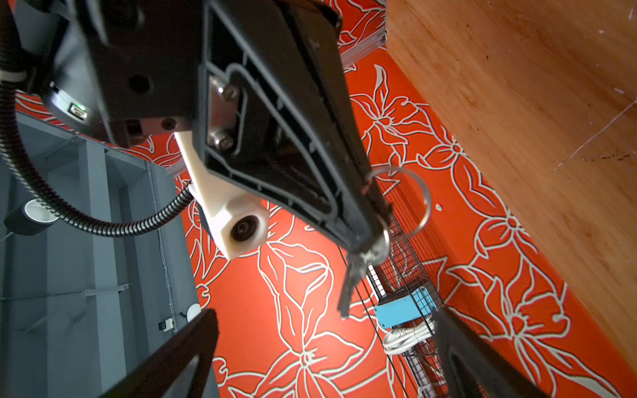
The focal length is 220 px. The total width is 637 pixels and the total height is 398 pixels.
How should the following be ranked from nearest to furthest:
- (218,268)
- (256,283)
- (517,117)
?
(517,117) → (256,283) → (218,268)

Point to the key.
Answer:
[353, 275]

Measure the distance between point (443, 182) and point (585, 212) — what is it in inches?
11.69

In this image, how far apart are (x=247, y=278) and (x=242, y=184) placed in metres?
0.74

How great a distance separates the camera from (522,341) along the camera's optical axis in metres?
0.53

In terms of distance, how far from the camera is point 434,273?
1.997 feet

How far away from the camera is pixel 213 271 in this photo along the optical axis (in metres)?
0.79

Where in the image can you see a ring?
[427,203]

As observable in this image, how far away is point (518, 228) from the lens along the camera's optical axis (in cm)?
57.8

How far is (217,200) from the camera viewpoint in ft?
0.45

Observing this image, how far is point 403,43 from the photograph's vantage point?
2.135 ft

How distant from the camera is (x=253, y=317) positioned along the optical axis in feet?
2.34

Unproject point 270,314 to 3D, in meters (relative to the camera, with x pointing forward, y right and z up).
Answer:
(0.698, -0.167, -0.361)

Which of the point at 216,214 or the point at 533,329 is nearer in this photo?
the point at 216,214

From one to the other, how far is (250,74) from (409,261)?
0.65m

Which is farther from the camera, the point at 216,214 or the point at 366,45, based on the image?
the point at 366,45

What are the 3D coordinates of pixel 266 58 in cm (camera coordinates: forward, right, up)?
(6.3, -1.6, 3.5)

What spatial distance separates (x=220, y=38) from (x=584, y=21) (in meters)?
0.41

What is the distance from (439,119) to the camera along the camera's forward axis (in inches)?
27.37
